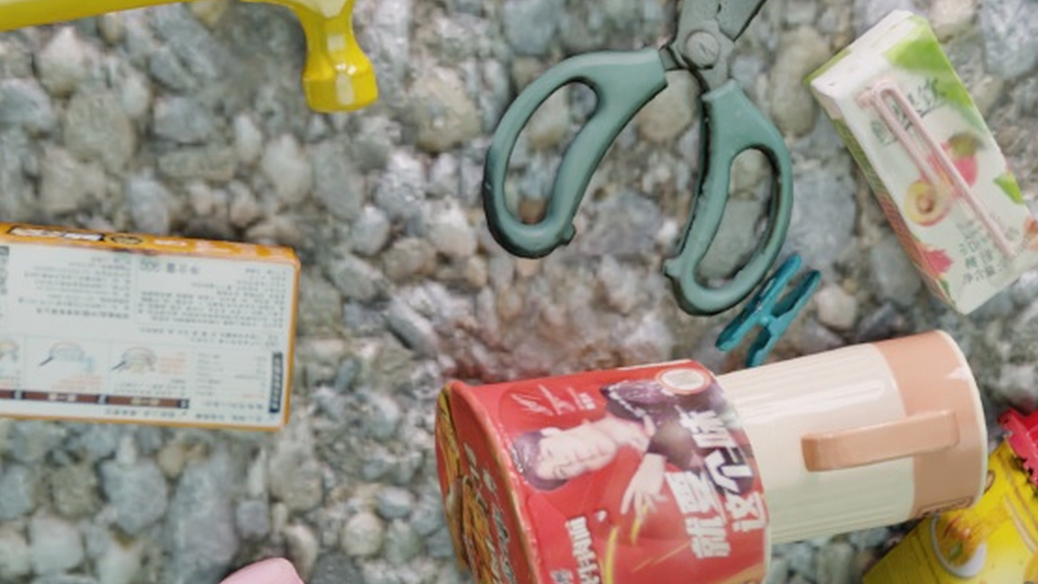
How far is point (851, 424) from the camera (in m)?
0.70
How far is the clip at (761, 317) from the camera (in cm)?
76.5
